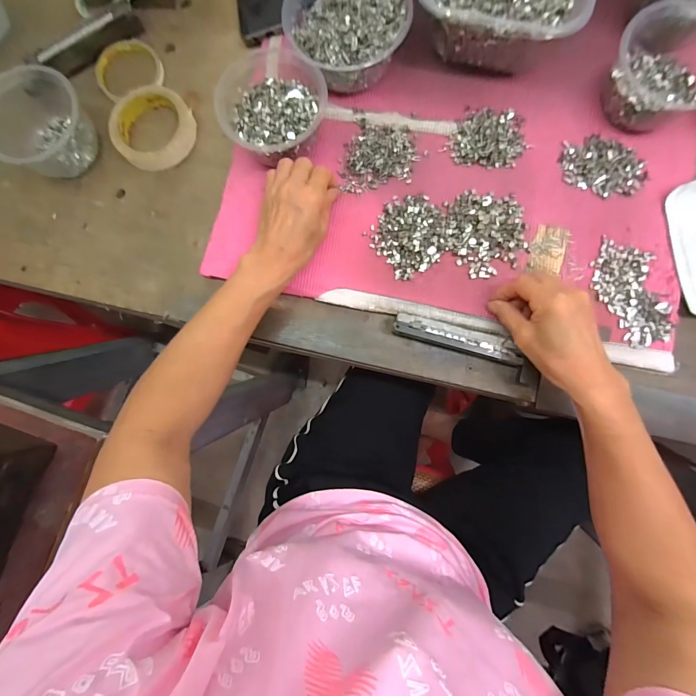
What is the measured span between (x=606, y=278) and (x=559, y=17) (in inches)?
10.57

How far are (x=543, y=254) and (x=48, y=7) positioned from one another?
72.7cm

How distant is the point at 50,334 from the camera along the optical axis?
838 mm

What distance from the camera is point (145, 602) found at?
7.77 inches

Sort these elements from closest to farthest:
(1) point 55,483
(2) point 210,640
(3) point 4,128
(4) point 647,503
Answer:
(2) point 210,640
(4) point 647,503
(3) point 4,128
(1) point 55,483

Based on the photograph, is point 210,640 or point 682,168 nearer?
point 210,640

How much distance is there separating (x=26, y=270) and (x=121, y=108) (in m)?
0.229

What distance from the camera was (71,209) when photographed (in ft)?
1.413

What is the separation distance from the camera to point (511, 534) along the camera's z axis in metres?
0.522

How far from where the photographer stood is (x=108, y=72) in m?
0.443

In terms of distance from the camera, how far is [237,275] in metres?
0.342

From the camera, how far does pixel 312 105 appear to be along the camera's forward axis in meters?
0.363

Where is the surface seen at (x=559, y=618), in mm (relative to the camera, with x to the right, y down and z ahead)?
(574, 733, 933)

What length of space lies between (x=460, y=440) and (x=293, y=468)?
0.390 metres

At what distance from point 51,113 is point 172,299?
30.1cm

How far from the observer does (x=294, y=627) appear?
224mm

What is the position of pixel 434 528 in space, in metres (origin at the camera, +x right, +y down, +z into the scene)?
(0.109, 0.228, 0.436)

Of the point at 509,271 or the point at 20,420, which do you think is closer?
the point at 509,271

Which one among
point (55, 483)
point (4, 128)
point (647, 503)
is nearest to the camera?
point (647, 503)

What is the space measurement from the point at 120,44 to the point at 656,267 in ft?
2.279

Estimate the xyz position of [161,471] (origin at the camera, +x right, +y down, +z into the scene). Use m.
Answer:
(-0.164, 0.108, 0.303)

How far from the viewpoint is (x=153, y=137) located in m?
0.439

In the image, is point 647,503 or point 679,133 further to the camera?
point 679,133
